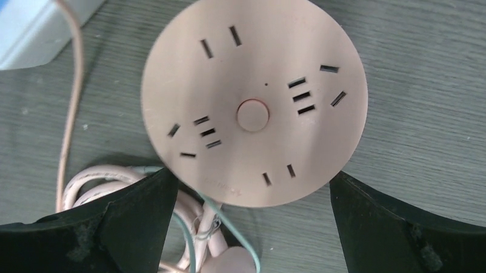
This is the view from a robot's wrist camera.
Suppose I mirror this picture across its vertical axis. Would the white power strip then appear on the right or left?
Right.
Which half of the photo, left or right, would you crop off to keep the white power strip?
Right.
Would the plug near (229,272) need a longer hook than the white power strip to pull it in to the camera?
Yes.
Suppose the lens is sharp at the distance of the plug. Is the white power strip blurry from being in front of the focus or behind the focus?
In front of the focus.
